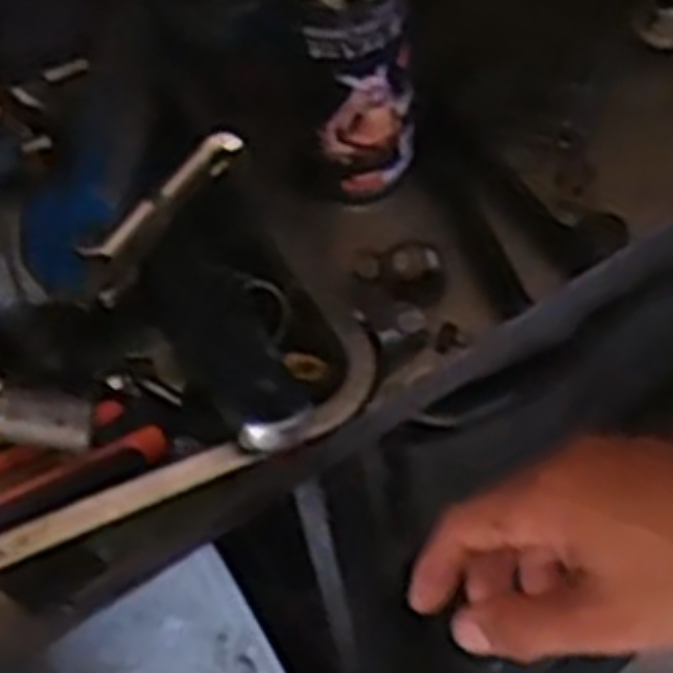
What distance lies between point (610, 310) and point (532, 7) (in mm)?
183

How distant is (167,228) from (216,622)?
812 millimetres

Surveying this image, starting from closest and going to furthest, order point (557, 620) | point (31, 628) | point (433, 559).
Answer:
point (557, 620), point (433, 559), point (31, 628)

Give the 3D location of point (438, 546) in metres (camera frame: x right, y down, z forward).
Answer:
(0.040, 0.084, 0.529)

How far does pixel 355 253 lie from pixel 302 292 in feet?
0.361

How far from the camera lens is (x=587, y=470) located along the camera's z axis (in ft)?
1.610

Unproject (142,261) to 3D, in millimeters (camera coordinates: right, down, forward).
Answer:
(-82, -32, 567)

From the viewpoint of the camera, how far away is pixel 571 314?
0.688m

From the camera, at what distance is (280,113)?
74.4 centimetres

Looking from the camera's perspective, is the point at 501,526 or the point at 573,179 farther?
the point at 573,179

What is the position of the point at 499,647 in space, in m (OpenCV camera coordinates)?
(0.062, 0.118, 0.505)

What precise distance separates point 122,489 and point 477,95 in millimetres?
323

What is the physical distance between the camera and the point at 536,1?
2.537ft

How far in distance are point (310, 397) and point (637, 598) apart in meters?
0.155

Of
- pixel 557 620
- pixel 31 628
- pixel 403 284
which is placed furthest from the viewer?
pixel 403 284

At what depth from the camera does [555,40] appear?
75.0 centimetres

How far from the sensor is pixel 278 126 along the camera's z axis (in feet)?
2.455

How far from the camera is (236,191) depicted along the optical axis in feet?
2.093

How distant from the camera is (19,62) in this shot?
656mm

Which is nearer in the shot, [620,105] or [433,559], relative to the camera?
[433,559]

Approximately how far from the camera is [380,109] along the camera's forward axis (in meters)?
0.670

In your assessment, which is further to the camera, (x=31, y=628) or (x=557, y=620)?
(x=31, y=628)

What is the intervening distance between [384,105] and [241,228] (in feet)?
0.365
